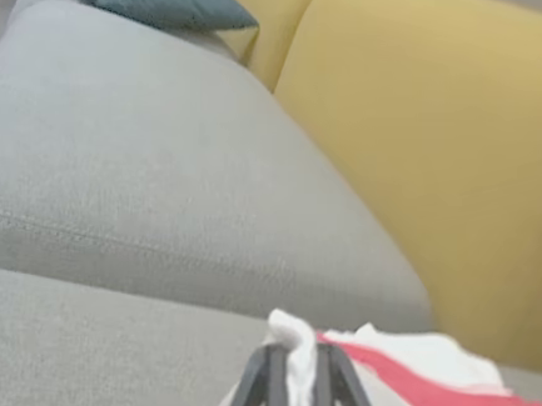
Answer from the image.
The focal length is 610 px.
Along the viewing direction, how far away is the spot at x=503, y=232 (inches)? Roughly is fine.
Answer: Around 27 inches.
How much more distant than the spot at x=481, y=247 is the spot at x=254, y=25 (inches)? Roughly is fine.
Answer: Around 43 inches.
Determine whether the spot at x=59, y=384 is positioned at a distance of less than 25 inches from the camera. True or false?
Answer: True.
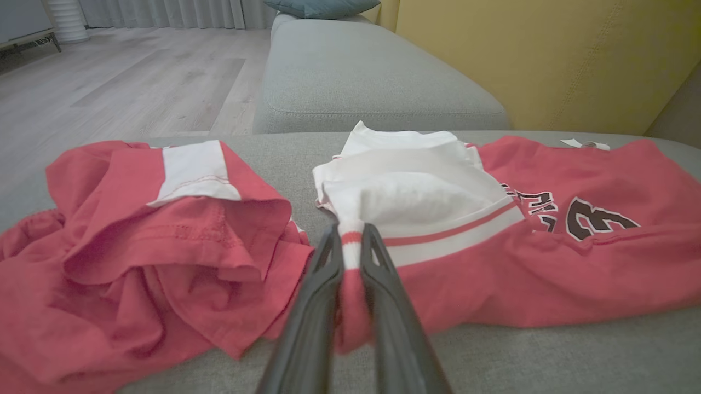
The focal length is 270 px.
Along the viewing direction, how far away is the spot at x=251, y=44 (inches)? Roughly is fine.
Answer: Around 93 inches.
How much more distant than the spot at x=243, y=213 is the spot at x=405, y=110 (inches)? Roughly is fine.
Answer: Around 15 inches.
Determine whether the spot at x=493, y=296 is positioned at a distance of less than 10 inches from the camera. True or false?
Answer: True.
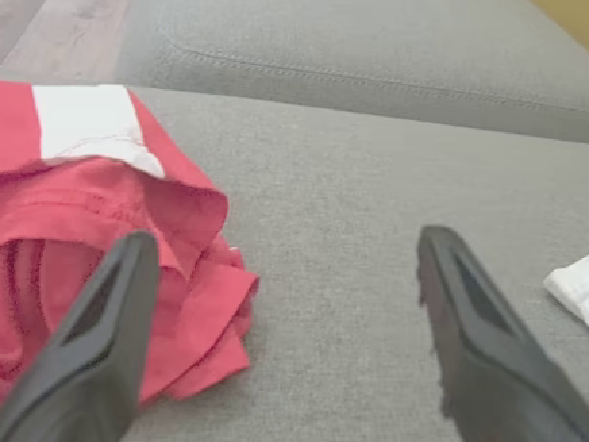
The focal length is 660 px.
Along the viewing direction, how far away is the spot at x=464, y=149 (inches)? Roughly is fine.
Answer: Around 17 inches.
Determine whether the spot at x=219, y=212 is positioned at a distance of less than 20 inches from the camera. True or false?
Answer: True.
